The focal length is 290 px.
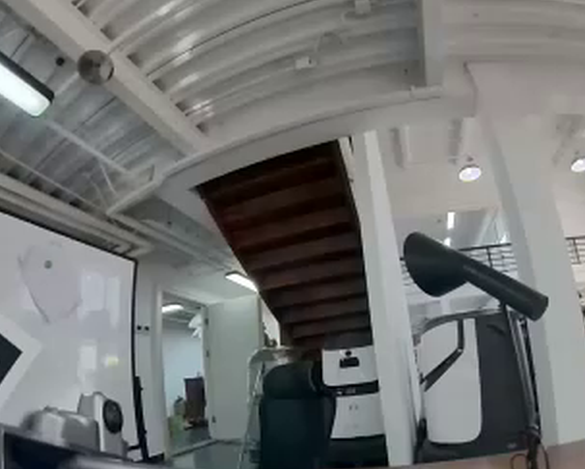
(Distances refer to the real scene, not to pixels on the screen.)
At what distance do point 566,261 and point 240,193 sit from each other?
2.460 m

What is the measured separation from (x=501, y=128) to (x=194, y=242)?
3.139 meters

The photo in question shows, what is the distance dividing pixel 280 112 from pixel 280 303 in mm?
1929

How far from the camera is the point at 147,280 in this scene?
3609 millimetres

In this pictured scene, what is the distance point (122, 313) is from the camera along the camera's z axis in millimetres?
1349

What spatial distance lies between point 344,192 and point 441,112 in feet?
3.131

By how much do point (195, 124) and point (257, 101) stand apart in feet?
1.635

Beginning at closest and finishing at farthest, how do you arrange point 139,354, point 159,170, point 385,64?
point 385,64
point 159,170
point 139,354

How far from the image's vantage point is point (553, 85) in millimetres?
1480

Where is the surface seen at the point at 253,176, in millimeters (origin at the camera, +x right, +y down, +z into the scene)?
(-320, -477, 2594)

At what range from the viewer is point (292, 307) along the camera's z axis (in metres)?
3.394

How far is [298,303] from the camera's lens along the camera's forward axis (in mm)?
3212

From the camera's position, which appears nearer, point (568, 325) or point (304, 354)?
point (568, 325)

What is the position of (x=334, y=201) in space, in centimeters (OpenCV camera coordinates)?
(35.3, -28.7, 258.7)

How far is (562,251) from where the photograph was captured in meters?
1.017

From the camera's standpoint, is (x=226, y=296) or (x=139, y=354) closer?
(x=139, y=354)

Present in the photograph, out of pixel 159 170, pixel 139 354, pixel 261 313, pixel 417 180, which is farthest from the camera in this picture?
pixel 417 180

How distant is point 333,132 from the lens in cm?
208.4

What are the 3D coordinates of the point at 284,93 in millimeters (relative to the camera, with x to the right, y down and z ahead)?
(-87, -990, 2158)

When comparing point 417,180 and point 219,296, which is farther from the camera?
point 417,180

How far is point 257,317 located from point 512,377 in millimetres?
3250

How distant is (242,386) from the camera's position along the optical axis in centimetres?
366.2

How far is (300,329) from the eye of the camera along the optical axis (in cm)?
348.7
